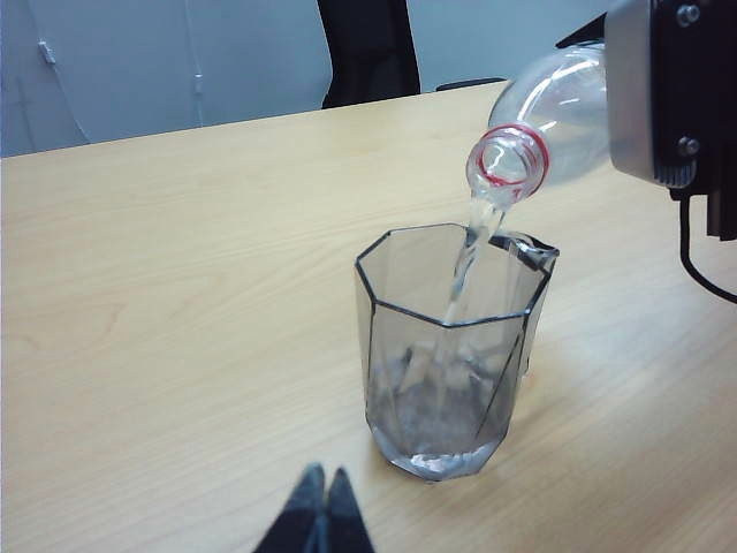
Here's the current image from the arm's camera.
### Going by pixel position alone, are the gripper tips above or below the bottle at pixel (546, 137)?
below

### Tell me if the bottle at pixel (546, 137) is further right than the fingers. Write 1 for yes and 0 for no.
1

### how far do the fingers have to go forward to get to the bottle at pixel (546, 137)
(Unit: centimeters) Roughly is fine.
around 17 cm

